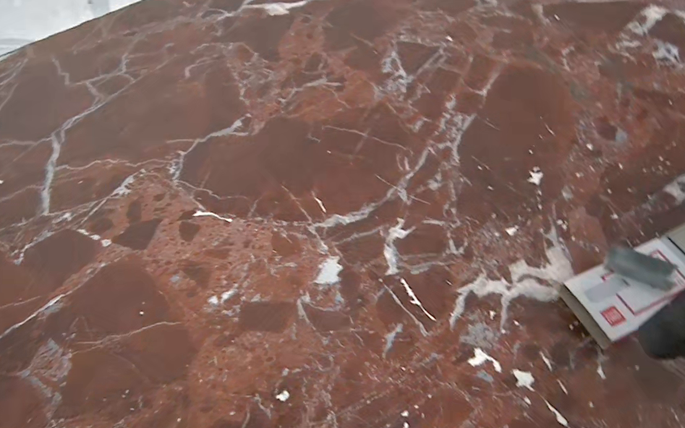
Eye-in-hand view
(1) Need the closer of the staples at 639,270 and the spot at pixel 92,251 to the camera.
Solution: Looks like the staples at 639,270.
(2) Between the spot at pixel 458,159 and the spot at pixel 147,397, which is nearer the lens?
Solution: It looks like the spot at pixel 147,397 is nearer.
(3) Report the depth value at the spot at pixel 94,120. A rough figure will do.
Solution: Estimated at 40 cm.
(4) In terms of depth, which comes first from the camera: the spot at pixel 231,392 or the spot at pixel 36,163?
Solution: The spot at pixel 231,392 sits closer.
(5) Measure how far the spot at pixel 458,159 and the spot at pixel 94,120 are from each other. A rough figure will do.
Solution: Best guess: 29 cm.
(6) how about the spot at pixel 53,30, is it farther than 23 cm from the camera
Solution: Yes
